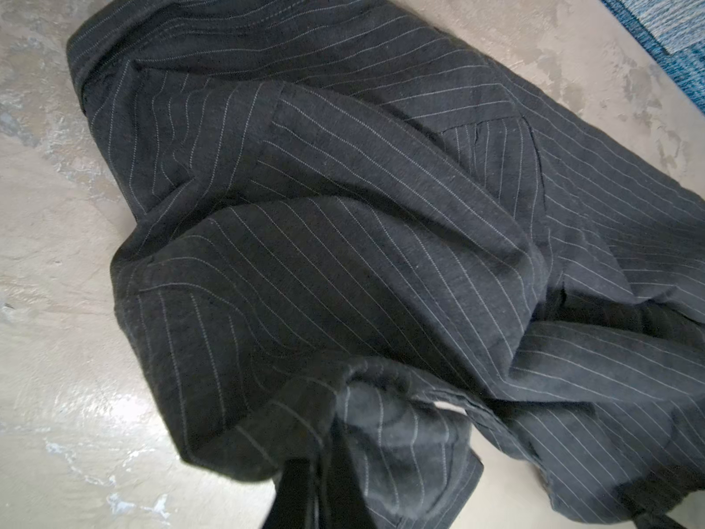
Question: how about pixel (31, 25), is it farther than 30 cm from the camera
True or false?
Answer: False.

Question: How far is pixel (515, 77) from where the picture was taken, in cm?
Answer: 26.9 cm, roughly.

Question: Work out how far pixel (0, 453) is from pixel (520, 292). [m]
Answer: Around 0.318 m, point to point.

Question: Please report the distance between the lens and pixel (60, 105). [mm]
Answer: Pixel (60, 105) sits about 151 mm away.

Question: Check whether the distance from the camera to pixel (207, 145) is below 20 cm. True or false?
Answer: True.

